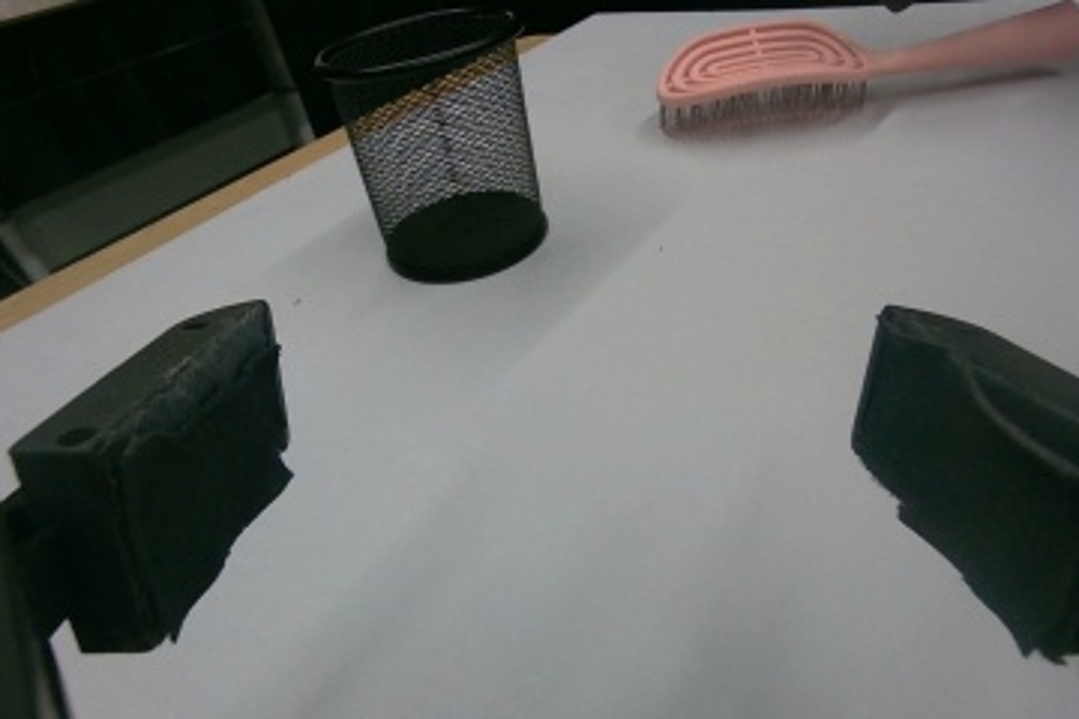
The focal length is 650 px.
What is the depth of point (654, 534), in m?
0.181
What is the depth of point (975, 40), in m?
0.375
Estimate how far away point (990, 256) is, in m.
0.254
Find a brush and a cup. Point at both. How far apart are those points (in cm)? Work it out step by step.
Brush: at (765, 67), depth ~ 38.2 cm
Cup: at (442, 142), depth ~ 26.7 cm
Difference across the image ~ 19.5 cm
Depth difference = 38.2 - 26.7 = 11.5 cm
Straight-line distance = sqrt(difference across the image**2 + depth difference**2) = sqrt(19.5**2 + 11.5**2) = 22.6 cm
